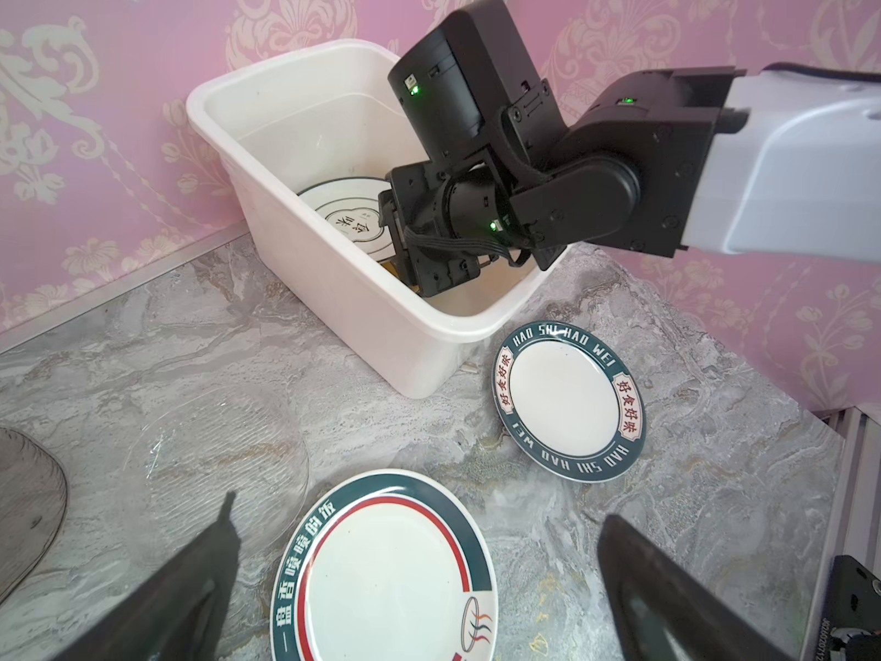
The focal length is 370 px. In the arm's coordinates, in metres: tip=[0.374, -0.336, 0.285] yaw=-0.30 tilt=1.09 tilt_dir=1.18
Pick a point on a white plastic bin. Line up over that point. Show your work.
White plastic bin: pixel (303, 120)
Spot straight below the gripper: (357, 585)
Offset right in the picture ~ -0.103 m
Offset up in the picture ~ 0.406 m
Picture right, in the arm's axes = (cos(yaw), sin(yaw)) = (cos(-0.30), sin(-0.30)) = (0.955, -0.296)
Picture up, in the arm's axes = (-sin(yaw), cos(yaw)) = (0.296, 0.955)
Move = offset right * picture right + offset up * picture up = -0.103 * (0.955, -0.296) + 0.406 * (0.296, 0.955) = (0.022, 0.418) m
Target = tip + move = (0.374, -0.336) + (0.022, 0.418) = (0.396, 0.082) m
Length of the move = sqrt(0.022**2 + 0.418**2) = 0.419 m
Lined up to begin with (within 0.02 m)? 0.419 >= 0.02, so no
